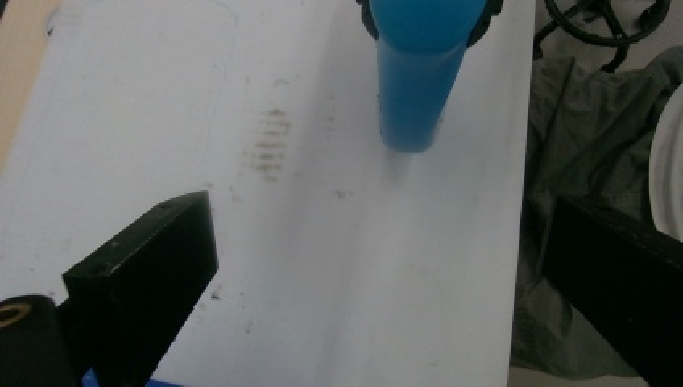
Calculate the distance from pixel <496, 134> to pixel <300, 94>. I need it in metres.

0.192 metres

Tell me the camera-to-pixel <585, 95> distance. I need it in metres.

0.416 metres

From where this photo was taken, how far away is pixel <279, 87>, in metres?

0.348 metres

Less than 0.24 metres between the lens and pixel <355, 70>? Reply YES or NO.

NO

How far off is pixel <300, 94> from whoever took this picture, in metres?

0.345 metres

